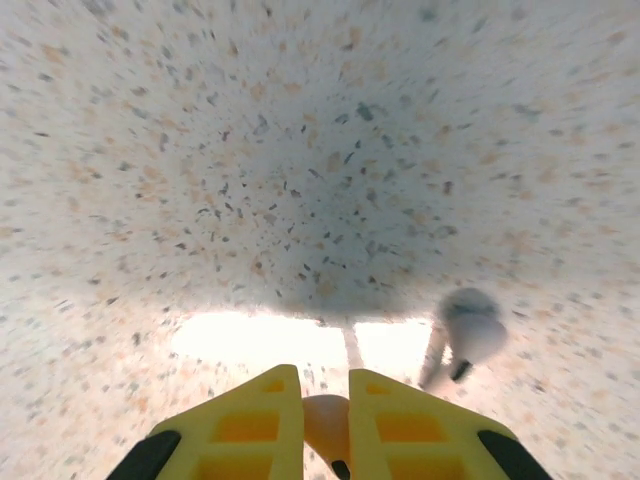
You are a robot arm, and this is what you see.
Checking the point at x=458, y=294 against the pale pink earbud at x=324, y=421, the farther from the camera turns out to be the point at x=458, y=294.
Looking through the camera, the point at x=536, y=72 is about 95 mm away.
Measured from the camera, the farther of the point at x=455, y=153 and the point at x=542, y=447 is the point at x=542, y=447.
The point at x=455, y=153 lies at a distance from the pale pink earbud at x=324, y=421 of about 74 mm.
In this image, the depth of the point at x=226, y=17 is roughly 96 mm.
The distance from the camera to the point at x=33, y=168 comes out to 110 mm.
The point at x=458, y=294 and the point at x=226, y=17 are 95 mm apart.
